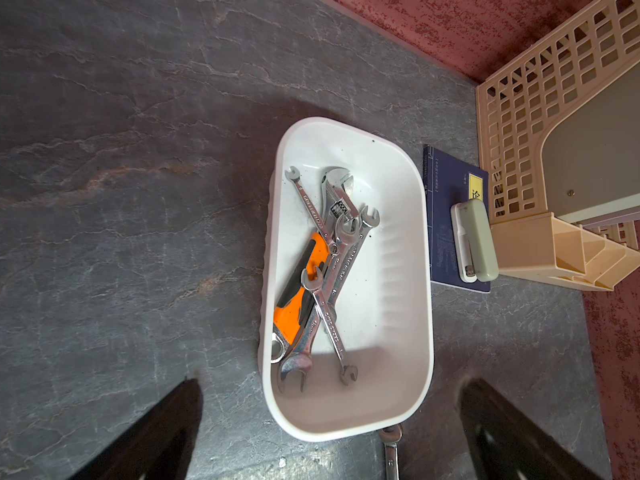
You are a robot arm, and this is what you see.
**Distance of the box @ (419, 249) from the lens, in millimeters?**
280 millimeters.

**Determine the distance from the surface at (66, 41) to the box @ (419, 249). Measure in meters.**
0.355 meters.

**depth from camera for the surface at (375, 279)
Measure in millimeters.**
318 millimeters.

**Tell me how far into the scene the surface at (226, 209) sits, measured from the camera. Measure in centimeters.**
26.0 centimeters.

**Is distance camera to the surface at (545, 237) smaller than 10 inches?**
Nope.

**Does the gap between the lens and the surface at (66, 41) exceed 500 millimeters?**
Nope.

